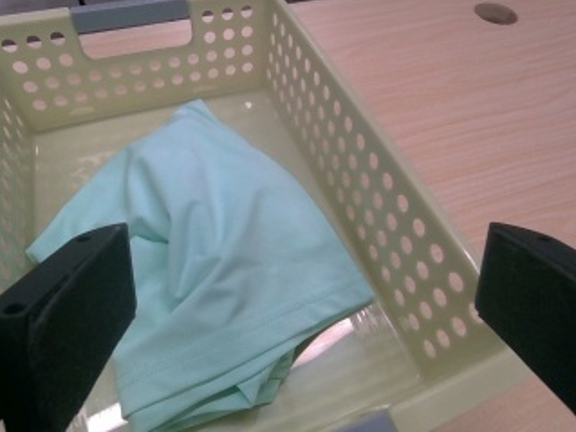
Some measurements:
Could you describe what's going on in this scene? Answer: A crumpled mint-green cloth lies inside a pale yellow-green plastic basket with rows of holes in its sides. The basket sits on a light wood-grain surface, and two dark gripper jaws show at the left and right edges of the view.
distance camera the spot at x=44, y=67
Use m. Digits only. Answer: 0.265
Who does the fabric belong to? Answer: I can't tell from the photo who owns it.
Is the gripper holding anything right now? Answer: No, its two dark jaws are apart with nothing held between them.
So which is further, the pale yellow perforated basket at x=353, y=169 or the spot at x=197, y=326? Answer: pale yellow perforated basket at x=353, y=169
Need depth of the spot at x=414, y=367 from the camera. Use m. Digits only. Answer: 0.220
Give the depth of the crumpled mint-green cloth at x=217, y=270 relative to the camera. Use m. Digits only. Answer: 0.191
